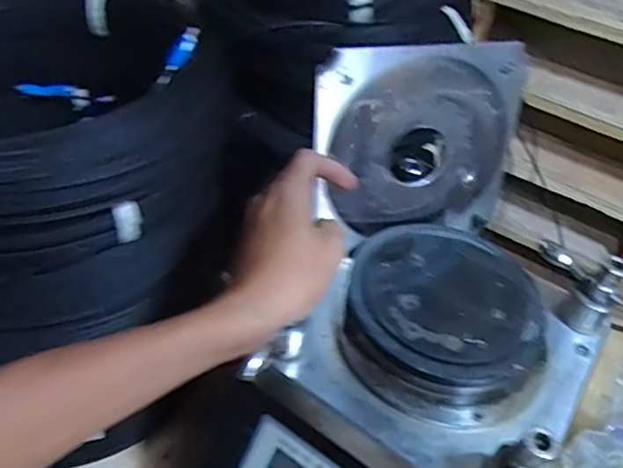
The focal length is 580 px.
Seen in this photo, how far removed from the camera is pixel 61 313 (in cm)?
43.1

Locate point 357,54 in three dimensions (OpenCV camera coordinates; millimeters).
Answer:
(33, -128, 410)

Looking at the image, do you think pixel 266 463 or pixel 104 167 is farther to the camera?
pixel 266 463

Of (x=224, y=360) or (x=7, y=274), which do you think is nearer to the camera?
(x=224, y=360)

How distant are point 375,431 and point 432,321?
0.290ft

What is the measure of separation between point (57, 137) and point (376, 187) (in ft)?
0.783

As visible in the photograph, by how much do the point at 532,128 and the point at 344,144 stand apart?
55.8 cm

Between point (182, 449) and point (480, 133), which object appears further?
point (182, 449)

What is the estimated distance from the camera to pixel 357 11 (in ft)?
1.919

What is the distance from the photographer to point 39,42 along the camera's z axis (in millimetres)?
588

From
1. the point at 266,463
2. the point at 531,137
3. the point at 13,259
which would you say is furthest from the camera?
the point at 531,137

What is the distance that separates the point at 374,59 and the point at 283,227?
14.6 cm

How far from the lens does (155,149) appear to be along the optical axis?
383mm

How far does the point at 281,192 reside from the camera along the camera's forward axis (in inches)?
15.18

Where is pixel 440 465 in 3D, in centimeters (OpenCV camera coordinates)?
(8.3, 15.0, 37.4)

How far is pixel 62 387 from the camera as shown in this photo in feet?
0.925

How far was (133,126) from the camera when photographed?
1.179 feet

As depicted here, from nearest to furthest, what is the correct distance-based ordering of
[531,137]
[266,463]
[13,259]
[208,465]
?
1. [13,259]
2. [266,463]
3. [208,465]
4. [531,137]

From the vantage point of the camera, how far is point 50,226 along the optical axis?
14.92 inches

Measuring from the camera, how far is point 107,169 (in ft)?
1.210

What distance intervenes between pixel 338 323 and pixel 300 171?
0.395 ft

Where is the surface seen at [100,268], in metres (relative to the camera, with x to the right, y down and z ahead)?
(-0.155, 0.026, 0.425)
